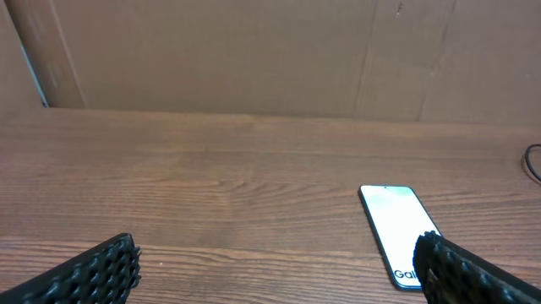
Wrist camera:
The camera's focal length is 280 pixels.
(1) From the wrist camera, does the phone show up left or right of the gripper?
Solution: Right.
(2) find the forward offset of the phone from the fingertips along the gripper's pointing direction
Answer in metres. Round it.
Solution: 0.19 m.
